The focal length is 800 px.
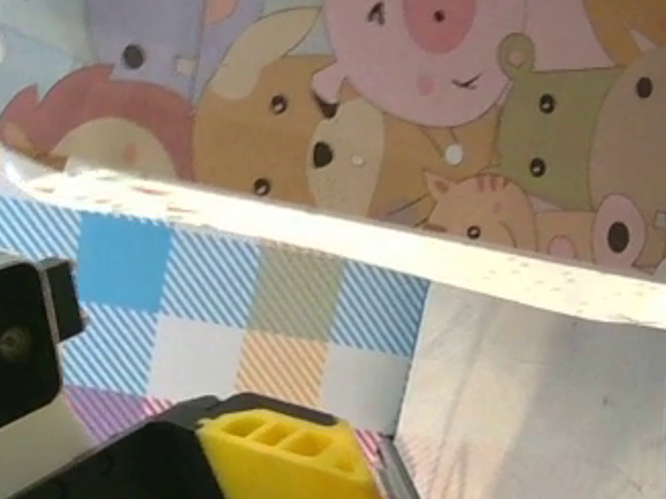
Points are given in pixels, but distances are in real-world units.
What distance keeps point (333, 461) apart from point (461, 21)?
12.0 cm

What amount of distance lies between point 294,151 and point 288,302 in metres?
0.61

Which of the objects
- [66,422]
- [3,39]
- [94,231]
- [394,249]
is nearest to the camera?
[3,39]

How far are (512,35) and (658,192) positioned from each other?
0.06 metres

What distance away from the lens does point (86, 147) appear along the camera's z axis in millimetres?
202

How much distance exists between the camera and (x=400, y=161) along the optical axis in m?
0.21

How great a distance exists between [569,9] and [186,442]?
162 millimetres

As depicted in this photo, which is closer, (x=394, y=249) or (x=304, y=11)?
(x=304, y=11)

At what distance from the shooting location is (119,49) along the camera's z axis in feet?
0.65

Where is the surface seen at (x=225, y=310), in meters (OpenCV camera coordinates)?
(-0.108, 0.062, 0.803)

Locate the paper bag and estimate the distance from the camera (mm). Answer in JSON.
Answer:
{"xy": [479, 29], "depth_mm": 217}

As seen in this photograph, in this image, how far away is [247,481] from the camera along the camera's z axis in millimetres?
214

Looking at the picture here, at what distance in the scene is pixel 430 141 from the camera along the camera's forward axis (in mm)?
216

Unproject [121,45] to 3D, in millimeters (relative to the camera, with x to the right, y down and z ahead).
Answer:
(-52, -50, 199)

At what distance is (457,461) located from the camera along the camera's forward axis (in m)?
0.59

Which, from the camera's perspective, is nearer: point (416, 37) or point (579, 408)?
point (416, 37)

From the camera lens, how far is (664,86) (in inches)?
9.01

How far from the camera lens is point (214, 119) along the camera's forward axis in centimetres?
20.5
